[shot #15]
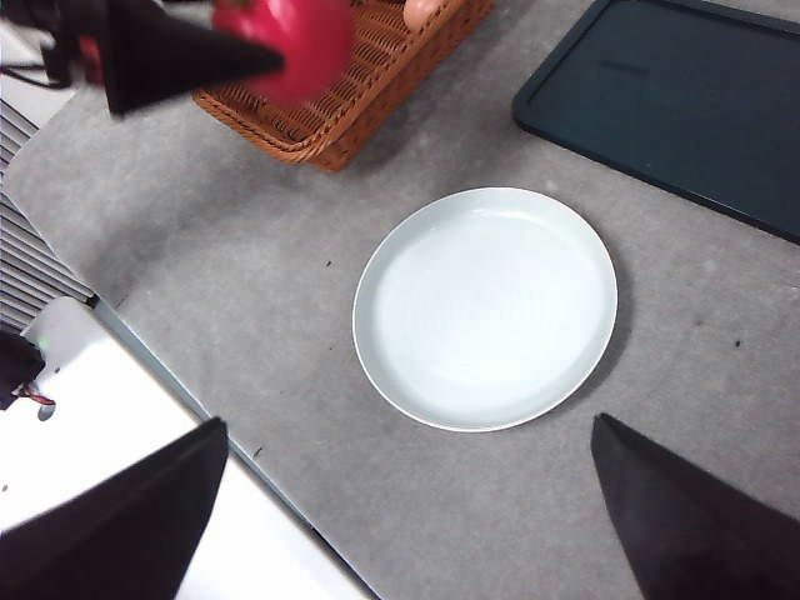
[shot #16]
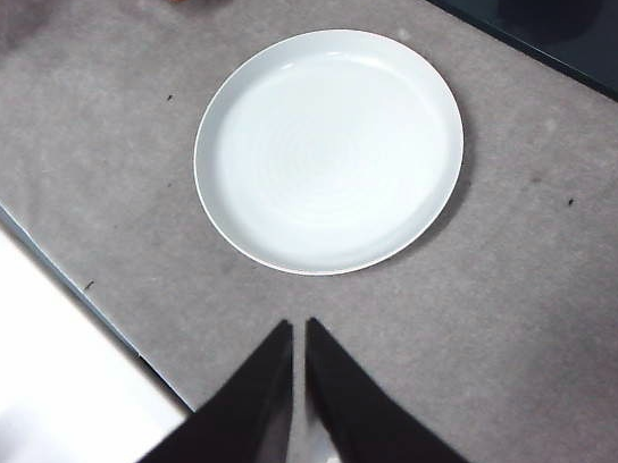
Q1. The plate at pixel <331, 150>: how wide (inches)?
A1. 7.3 inches

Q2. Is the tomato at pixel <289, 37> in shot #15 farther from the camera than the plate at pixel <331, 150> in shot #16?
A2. No

